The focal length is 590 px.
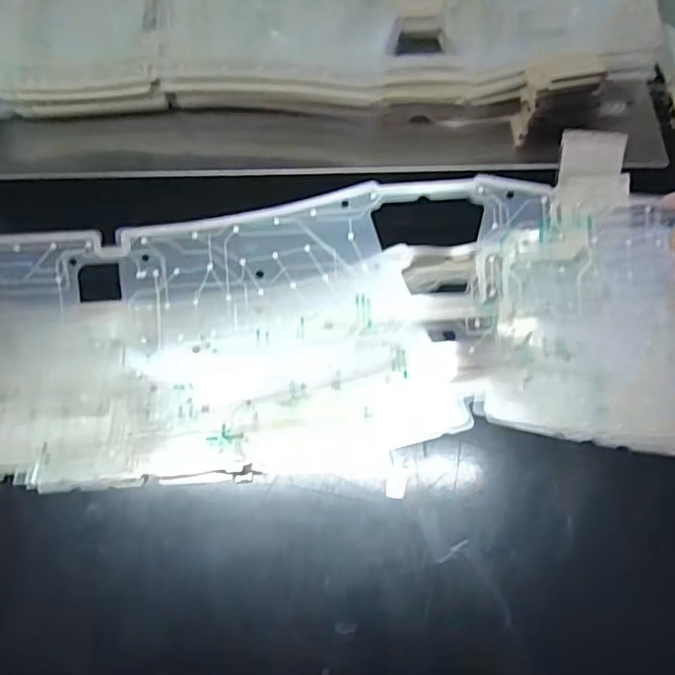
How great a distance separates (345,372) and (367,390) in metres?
0.015

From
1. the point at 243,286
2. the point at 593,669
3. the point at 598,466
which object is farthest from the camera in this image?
the point at 243,286

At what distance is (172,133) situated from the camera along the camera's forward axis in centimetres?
42.1

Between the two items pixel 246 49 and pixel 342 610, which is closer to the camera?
pixel 342 610

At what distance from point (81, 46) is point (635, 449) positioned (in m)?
0.423

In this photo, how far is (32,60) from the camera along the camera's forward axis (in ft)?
1.305

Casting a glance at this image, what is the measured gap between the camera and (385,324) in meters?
0.323

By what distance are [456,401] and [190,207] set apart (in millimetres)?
291

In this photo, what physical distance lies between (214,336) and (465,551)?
0.569 ft

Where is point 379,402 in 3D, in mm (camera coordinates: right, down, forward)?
(24, 35, 318)

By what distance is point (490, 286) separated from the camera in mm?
318

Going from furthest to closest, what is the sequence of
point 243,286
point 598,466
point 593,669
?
point 243,286, point 598,466, point 593,669

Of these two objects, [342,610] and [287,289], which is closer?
[342,610]

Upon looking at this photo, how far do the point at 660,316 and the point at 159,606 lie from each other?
0.966ft

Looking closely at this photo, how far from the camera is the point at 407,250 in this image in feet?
1.133

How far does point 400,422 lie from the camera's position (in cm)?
31.4

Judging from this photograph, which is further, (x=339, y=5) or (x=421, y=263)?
(x=339, y=5)

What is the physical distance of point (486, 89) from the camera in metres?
0.360

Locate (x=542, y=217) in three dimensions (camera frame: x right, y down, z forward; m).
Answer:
(0.113, -0.066, 0.311)

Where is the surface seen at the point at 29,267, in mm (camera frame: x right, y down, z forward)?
(-166, -38, 332)

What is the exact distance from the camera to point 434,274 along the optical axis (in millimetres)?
346

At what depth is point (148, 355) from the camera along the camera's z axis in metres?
0.333

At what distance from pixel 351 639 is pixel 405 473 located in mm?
80
